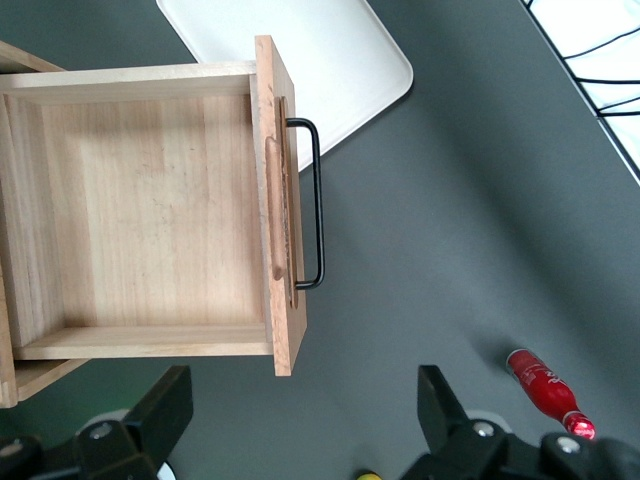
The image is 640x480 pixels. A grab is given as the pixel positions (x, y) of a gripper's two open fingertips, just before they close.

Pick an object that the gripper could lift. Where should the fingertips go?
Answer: [[538, 419], [597, 403]]

